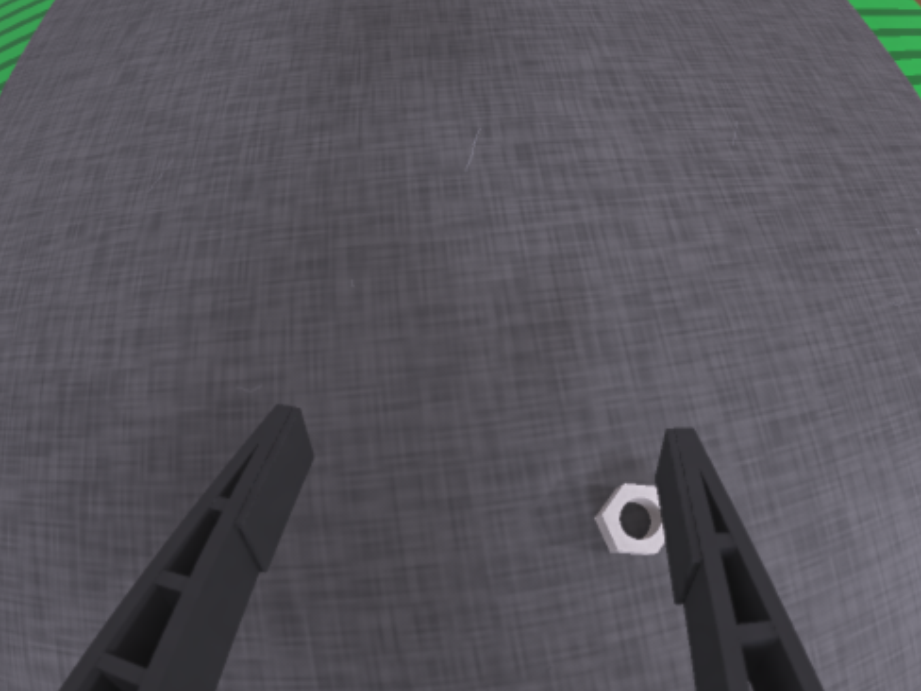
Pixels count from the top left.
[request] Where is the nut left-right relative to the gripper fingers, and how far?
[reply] right 3cm
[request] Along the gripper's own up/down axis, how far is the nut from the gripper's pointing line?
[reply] down 4cm
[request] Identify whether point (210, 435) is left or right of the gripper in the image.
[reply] left
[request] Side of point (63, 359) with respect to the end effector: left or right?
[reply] left
